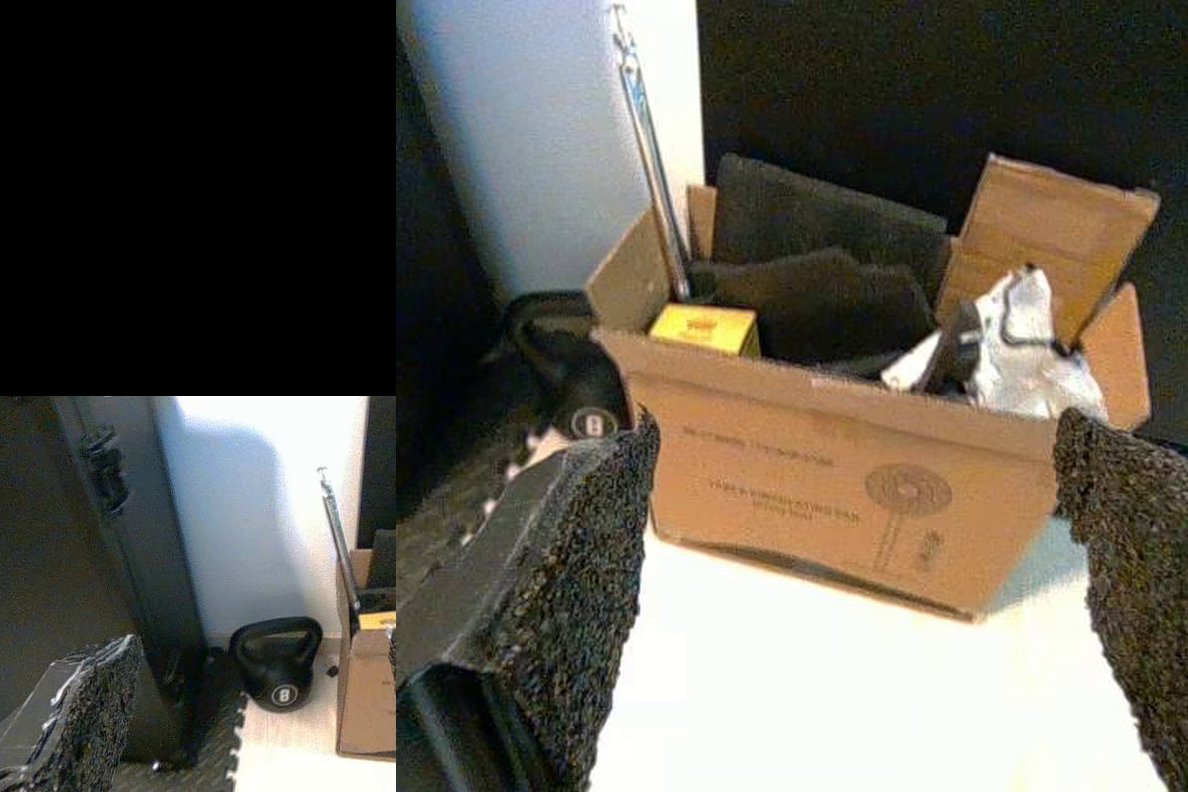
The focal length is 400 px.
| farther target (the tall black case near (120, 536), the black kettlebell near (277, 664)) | the black kettlebell |
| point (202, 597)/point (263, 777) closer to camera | point (263, 777) |
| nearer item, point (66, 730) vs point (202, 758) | point (66, 730) |
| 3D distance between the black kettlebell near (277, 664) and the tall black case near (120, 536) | 496 mm |
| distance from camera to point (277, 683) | 882 mm |
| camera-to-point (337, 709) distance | 837 mm |
